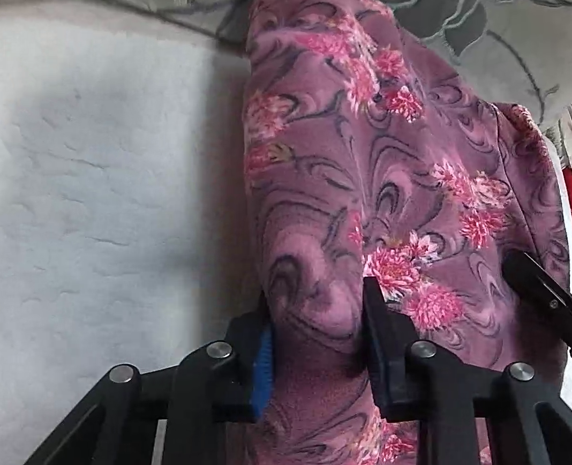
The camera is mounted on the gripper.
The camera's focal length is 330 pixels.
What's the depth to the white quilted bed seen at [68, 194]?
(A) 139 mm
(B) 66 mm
(A) 139 mm
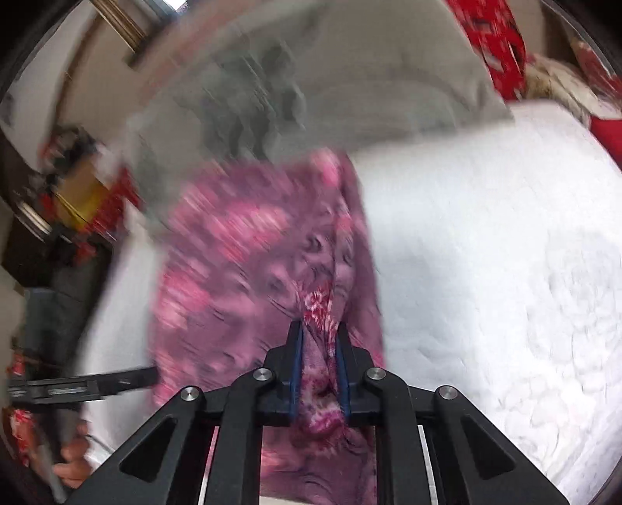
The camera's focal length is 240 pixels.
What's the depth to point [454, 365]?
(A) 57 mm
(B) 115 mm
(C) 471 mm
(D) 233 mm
(B) 115 mm
